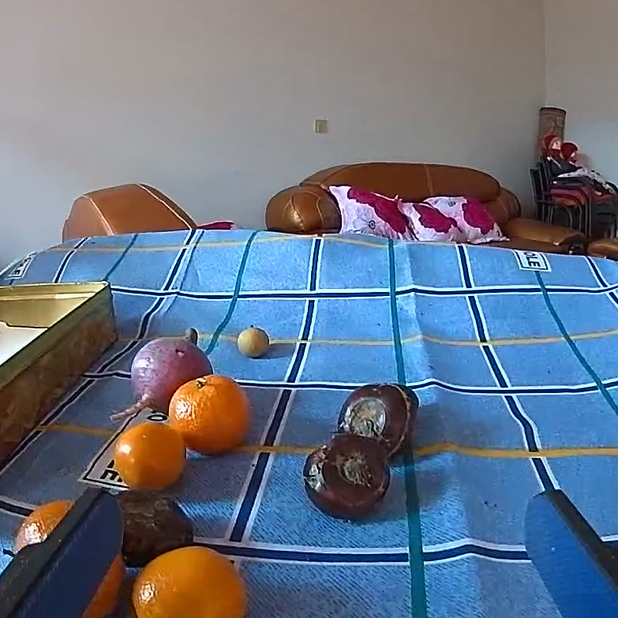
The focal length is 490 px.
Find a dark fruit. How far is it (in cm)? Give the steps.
Position in the image: (345, 473)
Edge pixels: (304, 476), (389, 476)
Apparent size = 389 − 304 = 85 px
Real size ≈ 3.8 cm
Depth = focal length × real size ÷ apparent size = 490 × 3.8 ÷ 85 = 21.9 cm
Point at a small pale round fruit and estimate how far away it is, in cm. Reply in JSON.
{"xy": [252, 342], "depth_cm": 37.8}
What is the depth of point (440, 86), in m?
3.181
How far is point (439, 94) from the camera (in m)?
3.203
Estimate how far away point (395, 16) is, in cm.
279.4
